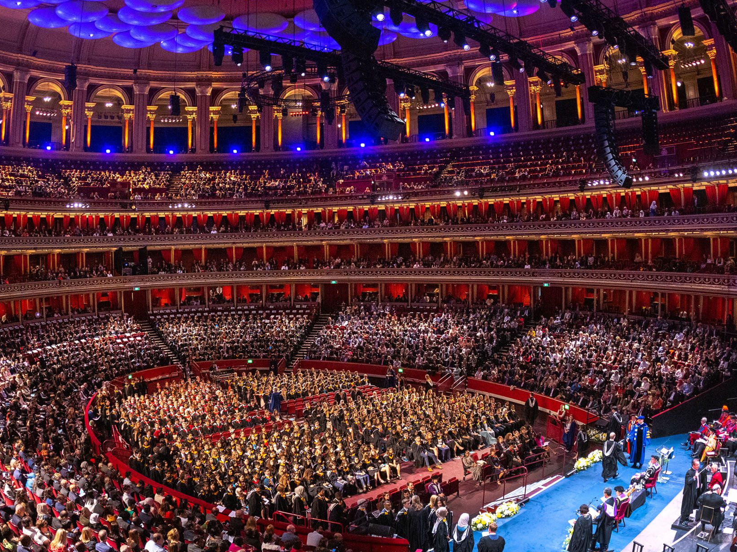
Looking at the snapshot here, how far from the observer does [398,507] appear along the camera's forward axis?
14161 millimetres

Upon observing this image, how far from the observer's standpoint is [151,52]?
41.0 meters

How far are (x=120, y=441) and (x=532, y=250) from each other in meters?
24.9

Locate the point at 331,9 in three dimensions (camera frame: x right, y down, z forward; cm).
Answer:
(-78, -548, 1398)

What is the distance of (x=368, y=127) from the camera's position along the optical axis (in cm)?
1520

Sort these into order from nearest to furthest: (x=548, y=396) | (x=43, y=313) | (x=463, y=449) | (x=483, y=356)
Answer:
1. (x=463, y=449)
2. (x=548, y=396)
3. (x=483, y=356)
4. (x=43, y=313)

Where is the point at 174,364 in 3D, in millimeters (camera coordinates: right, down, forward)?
(-8987, 4110, 30549)

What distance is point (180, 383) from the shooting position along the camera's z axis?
27055mm

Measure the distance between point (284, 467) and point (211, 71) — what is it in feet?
105

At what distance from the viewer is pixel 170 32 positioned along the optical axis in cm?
3015

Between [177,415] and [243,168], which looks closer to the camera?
[177,415]

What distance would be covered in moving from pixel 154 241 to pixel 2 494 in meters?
27.5

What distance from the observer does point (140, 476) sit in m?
16.7

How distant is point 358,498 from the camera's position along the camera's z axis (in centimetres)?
1526

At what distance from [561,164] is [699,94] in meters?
7.45

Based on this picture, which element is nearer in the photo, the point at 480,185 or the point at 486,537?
the point at 486,537

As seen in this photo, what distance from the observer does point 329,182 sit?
41753 millimetres

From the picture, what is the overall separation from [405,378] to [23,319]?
19.8m

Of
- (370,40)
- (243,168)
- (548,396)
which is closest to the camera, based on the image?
(370,40)

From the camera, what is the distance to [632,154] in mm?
34086

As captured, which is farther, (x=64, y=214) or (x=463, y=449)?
(x=64, y=214)

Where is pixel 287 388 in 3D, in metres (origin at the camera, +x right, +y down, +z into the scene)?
(-3.11, 4.28, 25.24)

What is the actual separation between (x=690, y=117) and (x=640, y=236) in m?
6.30
